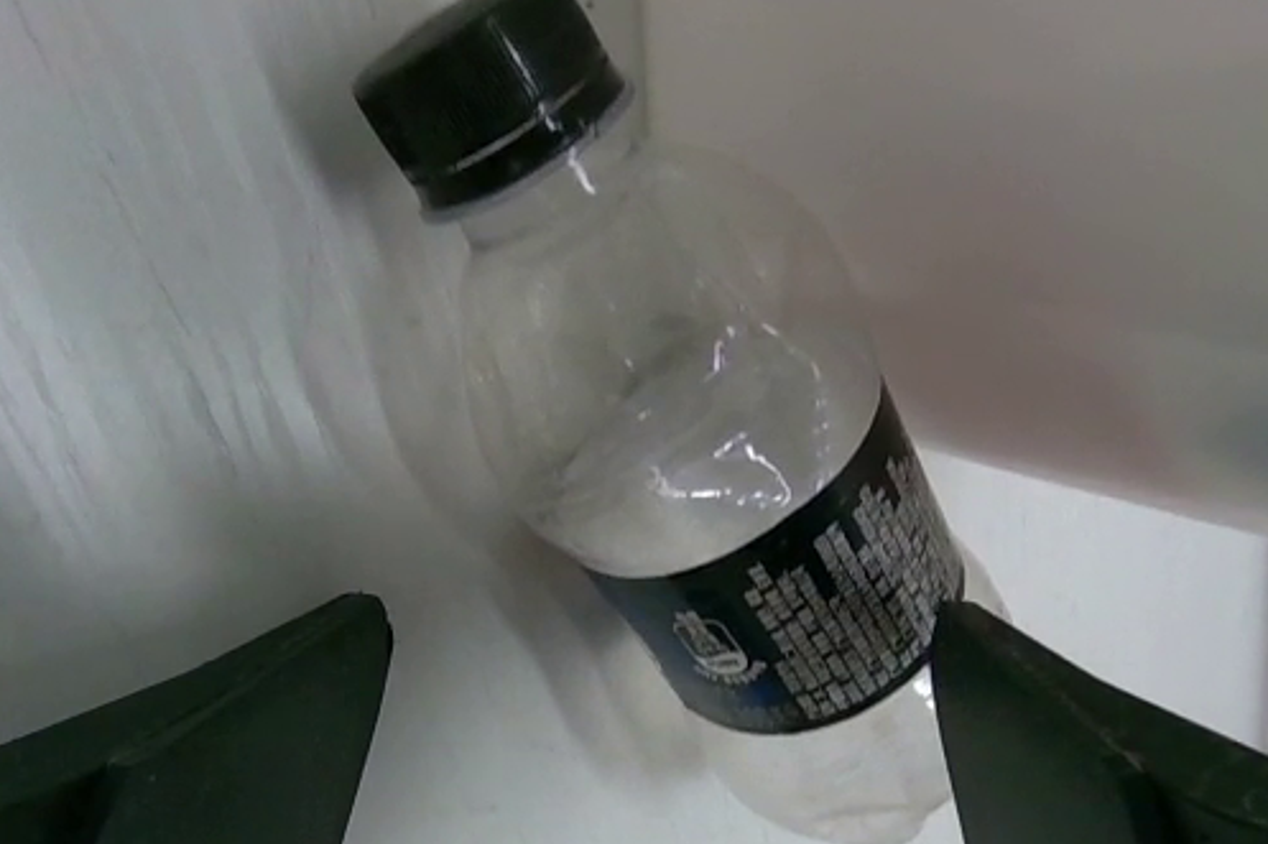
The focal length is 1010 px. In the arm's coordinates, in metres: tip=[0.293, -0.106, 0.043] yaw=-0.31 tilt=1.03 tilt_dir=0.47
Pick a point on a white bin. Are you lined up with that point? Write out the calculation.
White bin: pixel (1116, 192)
Spot straight below the gripper: (651, 619)
Offset right in the image ≈ 0.024 m
Offset up in the image ≈ 0.060 m
Image right, in the arm's axes = (cos(yaw), sin(yaw)) = (cos(-0.31), sin(-0.31)) = (0.952, -0.305)
Image up, in the arm's axes = (-sin(yaw), cos(yaw)) = (0.305, 0.952)
Move = offset right * image right + offset up * image up = 0.024 * (0.952, -0.305) + 0.060 * (0.305, 0.952) = (0.041, 0.050) m
New position = tip + move = (0.293, -0.106) + (0.041, 0.050) = (0.334, -0.056) m
Distance to move = sqrt(0.041^2 + 0.050^2) = 0.065 m
Lined up (within 0.02 m)? 0.065 >= 0.02, so no
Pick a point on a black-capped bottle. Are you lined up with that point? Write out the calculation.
Black-capped bottle: pixel (682, 447)
Spot straight below the gripper: (651, 619)
Offset right in the image ≈ -0.009 m (as if seen from straight overhead; perspective puts the point's pixel right of the landing spot)
Offset up in the image ≈ 0.030 m
Image right, in the arm's axes = (cos(yaw), sin(yaw)) = (cos(-0.31), sin(-0.31)) = (0.952, -0.305)
Image up, in the arm's axes = (-sin(yaw), cos(yaw)) = (0.305, 0.952)
Move = offset right * image right + offset up * image up = -0.009 * (0.952, -0.305) + 0.030 * (0.305, 0.952) = (0.001, 0.031) m
New position = tip + move = (0.293, -0.106) + (0.001, 0.031) = (0.294, -0.075) m
Distance to move = sqrt(0.001^2 + 0.031^2) = 0.031 m
Lined up (within 0.02 m)? 0.031 >= 0.02, so no
